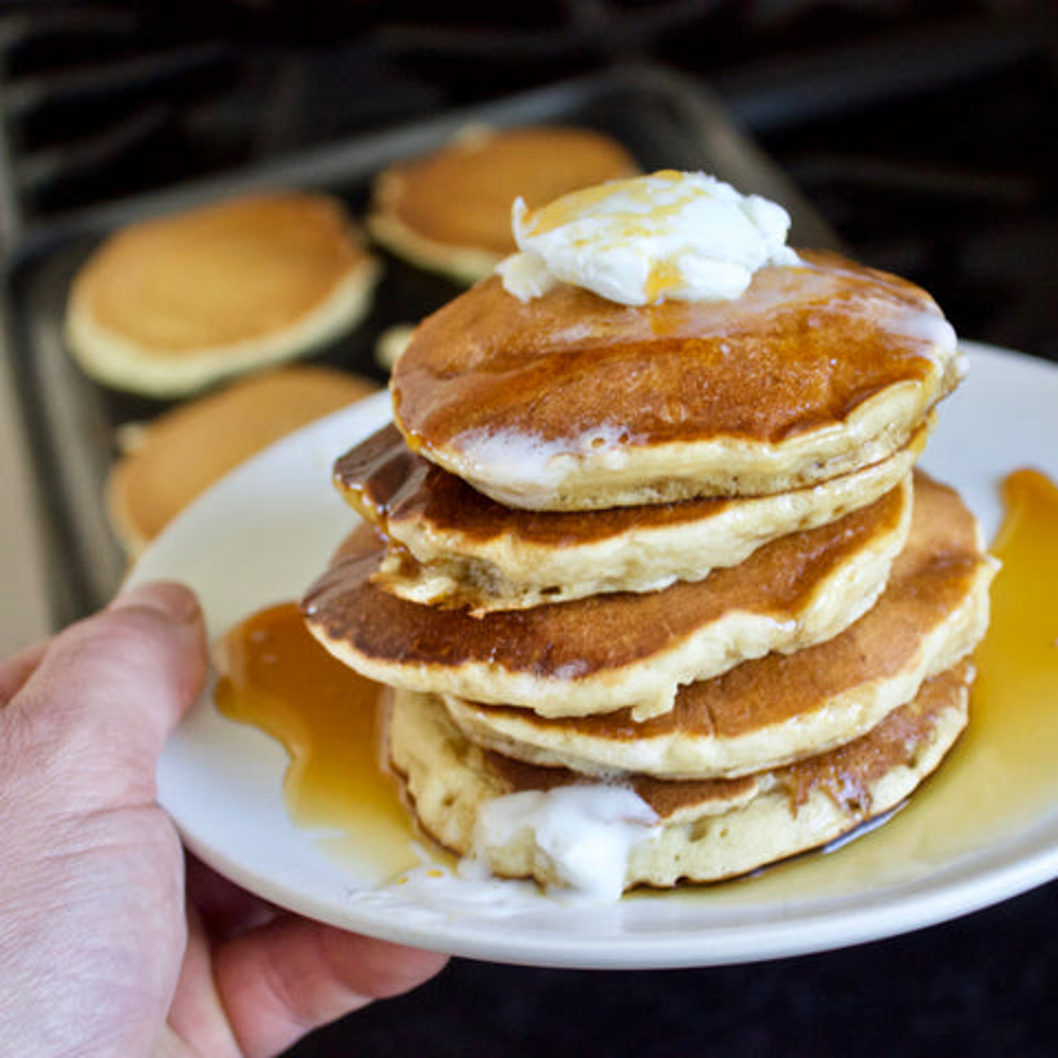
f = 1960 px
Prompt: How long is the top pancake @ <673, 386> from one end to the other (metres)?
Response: 0.096 m

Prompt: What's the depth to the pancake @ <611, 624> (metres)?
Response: 0.337 m

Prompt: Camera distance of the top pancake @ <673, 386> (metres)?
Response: 0.328 m

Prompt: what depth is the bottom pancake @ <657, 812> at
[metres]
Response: 0.343 m

